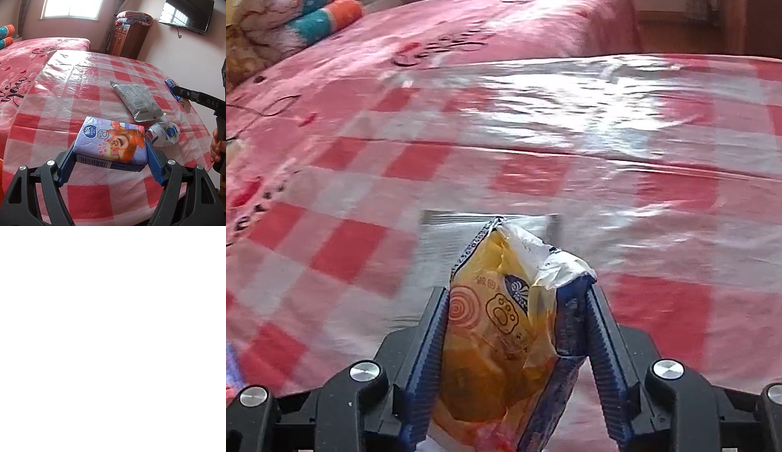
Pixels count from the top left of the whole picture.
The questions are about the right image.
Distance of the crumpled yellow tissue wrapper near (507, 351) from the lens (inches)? That's 4.1 inches.
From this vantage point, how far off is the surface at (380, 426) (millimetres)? The depth is 65 millimetres.
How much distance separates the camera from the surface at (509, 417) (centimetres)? Maybe 9.5 centimetres.
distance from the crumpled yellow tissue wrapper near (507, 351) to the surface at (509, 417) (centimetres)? About 1.9 centimetres, straight-line.
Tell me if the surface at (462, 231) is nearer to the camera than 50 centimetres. yes
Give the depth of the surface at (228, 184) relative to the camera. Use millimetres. That's 700 millimetres.
